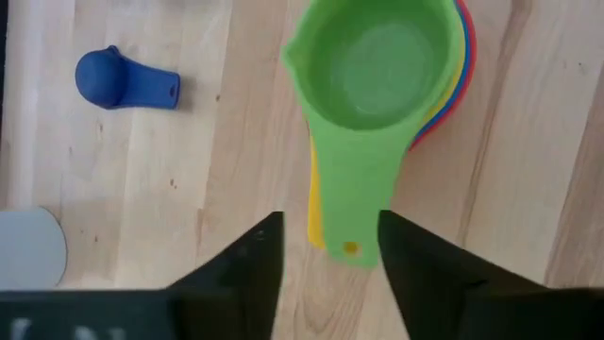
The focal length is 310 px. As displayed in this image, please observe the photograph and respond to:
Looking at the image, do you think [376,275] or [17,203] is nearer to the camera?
[376,275]

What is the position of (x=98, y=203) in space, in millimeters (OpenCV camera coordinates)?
(-202, 30, 297)

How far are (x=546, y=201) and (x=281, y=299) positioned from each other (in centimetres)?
18.2

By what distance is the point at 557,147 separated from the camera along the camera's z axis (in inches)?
6.44

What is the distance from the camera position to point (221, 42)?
238 millimetres

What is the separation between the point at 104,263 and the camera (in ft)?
0.979

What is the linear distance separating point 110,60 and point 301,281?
24.7 cm

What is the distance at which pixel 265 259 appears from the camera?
7.2 centimetres

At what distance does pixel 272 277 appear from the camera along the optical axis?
80 millimetres

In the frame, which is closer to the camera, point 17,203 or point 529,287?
point 529,287

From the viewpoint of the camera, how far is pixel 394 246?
0.091 m

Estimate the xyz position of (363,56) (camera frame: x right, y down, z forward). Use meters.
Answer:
(0.029, -0.058, 0.151)

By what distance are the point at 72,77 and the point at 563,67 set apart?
400 millimetres

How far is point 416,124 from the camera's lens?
13.0cm

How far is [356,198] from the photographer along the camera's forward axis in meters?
0.147

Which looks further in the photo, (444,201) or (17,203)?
(17,203)

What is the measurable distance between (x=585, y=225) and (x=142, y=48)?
1.121ft

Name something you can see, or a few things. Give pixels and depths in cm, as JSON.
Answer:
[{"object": "green cup", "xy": [377, 70], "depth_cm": 14.9}]
